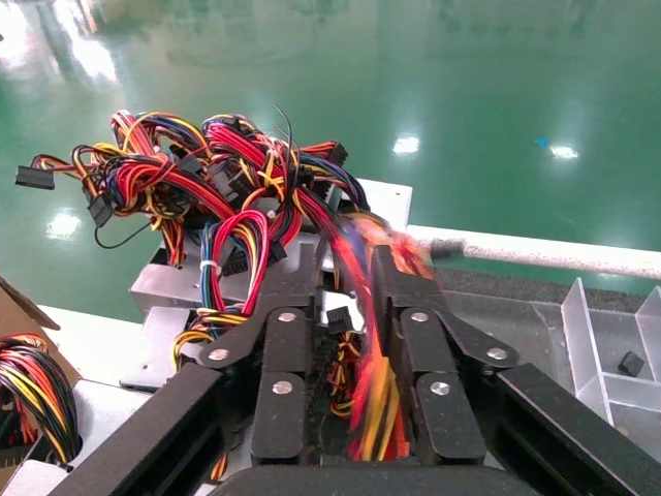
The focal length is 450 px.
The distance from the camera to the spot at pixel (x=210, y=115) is 2.51 m.
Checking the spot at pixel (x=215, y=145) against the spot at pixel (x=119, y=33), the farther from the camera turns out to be the spot at pixel (x=119, y=33).
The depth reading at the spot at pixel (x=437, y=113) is 2.42 m.
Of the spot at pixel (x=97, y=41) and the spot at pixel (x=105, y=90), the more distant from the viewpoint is the spot at pixel (x=97, y=41).
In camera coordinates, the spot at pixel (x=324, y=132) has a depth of 2.32 m.
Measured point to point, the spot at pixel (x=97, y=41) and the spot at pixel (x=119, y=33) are 0.19 m apart.
